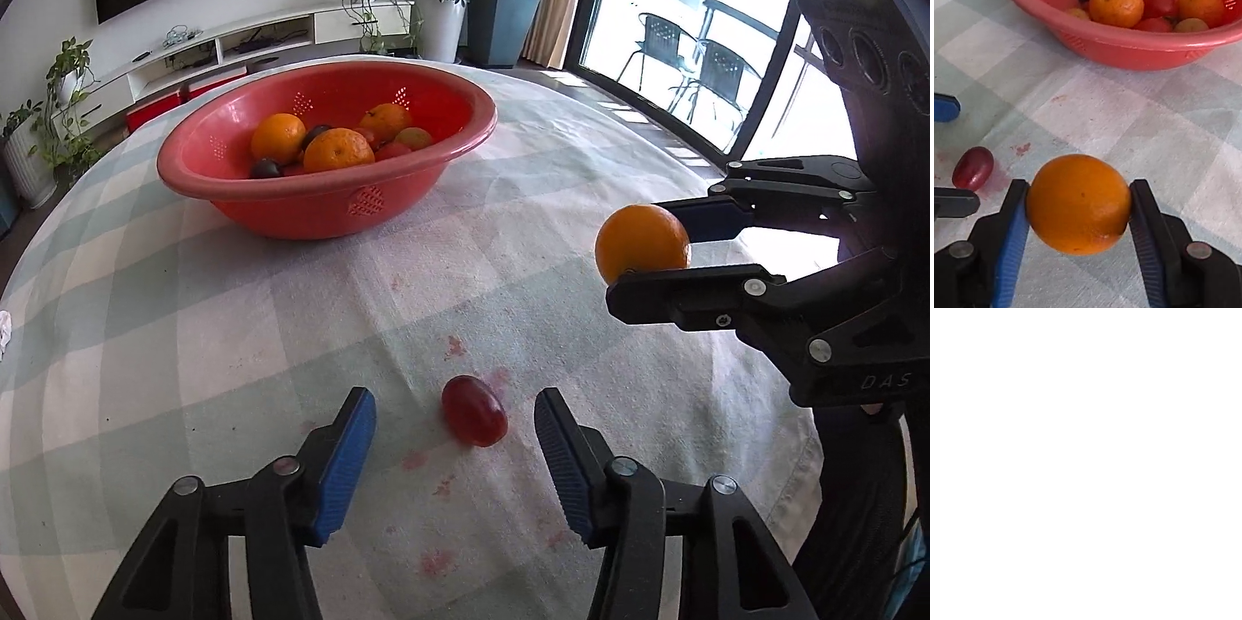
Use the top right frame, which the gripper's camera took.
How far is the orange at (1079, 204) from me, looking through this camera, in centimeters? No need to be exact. Approximately 10 cm.
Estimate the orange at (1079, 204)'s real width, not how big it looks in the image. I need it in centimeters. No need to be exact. Something like 4 cm.
